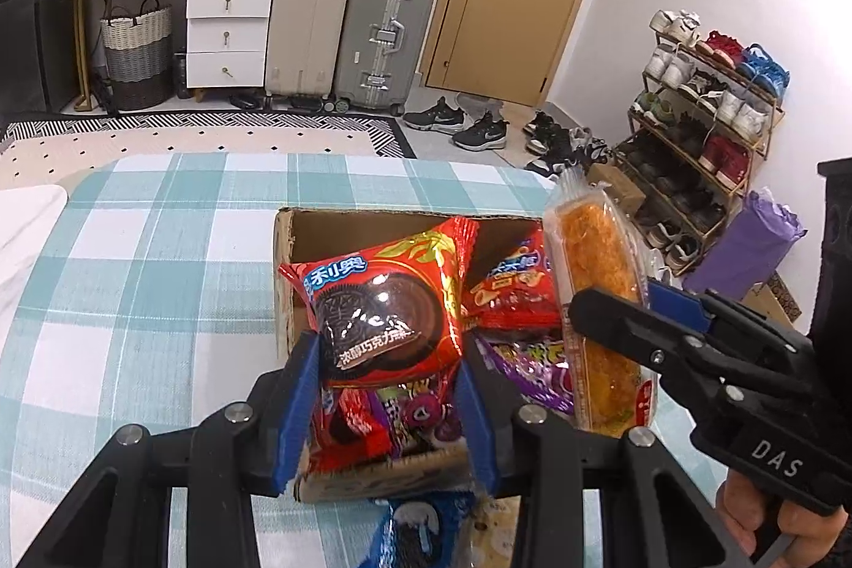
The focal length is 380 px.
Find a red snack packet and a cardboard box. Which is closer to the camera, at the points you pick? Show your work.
Red snack packet: pixel (384, 309), depth ≈ 12.0 cm
Cardboard box: pixel (626, 195), depth ≈ 159.1 cm
Depths: 12.0 < 159.1
Answer: red snack packet
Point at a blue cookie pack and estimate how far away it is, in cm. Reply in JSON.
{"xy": [412, 549], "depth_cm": 19.0}
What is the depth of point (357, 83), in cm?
176.7
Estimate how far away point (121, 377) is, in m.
0.254
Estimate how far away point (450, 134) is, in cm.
196.1
